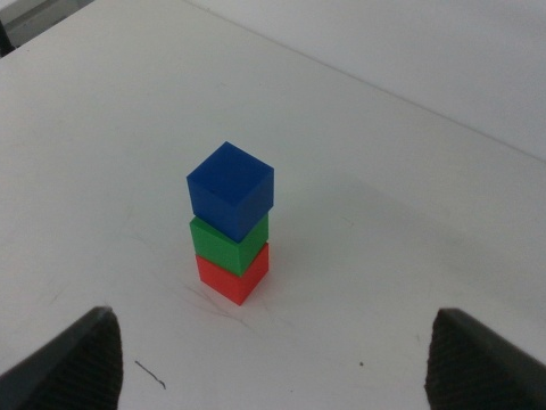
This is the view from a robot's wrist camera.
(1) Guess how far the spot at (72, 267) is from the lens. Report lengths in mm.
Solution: 524 mm
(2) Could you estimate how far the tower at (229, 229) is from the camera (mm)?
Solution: 415 mm
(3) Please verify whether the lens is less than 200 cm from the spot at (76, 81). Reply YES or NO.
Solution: YES
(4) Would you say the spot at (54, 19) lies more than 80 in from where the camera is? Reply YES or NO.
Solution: NO
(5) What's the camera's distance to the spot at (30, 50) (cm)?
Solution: 72.2 cm
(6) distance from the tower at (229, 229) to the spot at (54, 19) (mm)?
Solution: 680 mm
